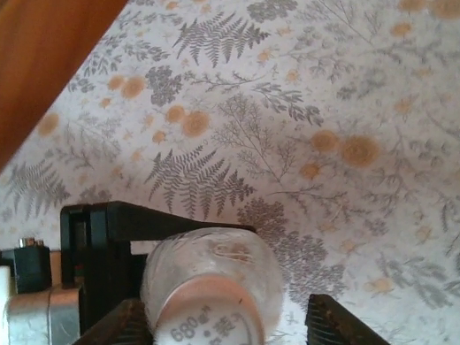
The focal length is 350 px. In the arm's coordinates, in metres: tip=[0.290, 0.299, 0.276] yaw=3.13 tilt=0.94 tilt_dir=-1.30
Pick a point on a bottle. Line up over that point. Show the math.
Bottle: pixel (211, 294)
Spot straight below the gripper: (227, 313)
Error right in the picture ~ 0.000 m
Error up in the picture ~ 0.004 m
Picture right, in the arm's axes = (cos(yaw), sin(yaw)) = (cos(3.13), sin(3.13)) = (-1.000, 0.012)
Picture up, in the arm's axes = (-sin(yaw), cos(yaw)) = (-0.012, -1.000)
Move = error right * picture right + error up * picture up = 0.000 * (-1.000, 0.012) + 0.004 * (-0.012, -1.000) = (0.000, -0.004) m
Target = tip + move = (0.290, 0.299) + (0.000, -0.004) = (0.290, 0.295) m
Distance to move = sqrt(0.000**2 + (-0.004)**2) = 0.004 m
Lined up before the move (within 0.02 m)? 0.004 < 0.02, so yes
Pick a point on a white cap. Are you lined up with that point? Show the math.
White cap: pixel (210, 336)
Spot straight below the gripper: (227, 313)
Error right in the picture ~ -0.002 m
Error up in the picture ~ -0.006 m
Picture right, in the arm's axes = (cos(yaw), sin(yaw)) = (cos(3.13), sin(3.13)) = (-1.000, 0.012)
Picture up, in the arm's axes = (-sin(yaw), cos(yaw)) = (-0.012, -1.000)
Move = error right * picture right + error up * picture up = -0.002 * (-1.000, 0.012) + (-0.006) * (-0.012, -1.000) = (0.002, 0.006) m
Target = tip + move = (0.290, 0.299) + (0.002, 0.006) = (0.292, 0.305) m
Distance to move = sqrt(0.002**2 + 0.006**2) = 0.006 m
Lined up (within 0.02 m)? 0.006 < 0.02, so yes
